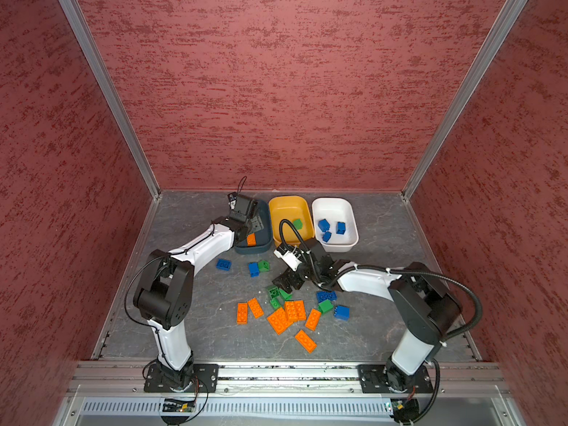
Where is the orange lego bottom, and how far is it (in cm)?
(307, 343), 81.8 cm
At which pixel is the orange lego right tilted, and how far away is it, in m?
(313, 319), 0.866 m
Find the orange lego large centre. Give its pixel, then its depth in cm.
(279, 320), 86.3 cm
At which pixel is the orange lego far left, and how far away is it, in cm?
(241, 316), 86.5 cm
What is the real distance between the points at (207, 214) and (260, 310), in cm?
49.4
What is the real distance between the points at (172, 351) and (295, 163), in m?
0.83
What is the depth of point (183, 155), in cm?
112.0
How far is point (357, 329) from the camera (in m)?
0.85
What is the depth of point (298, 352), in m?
0.81
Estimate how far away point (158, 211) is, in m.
1.18
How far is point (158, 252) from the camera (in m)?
0.52
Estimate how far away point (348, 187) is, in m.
1.26
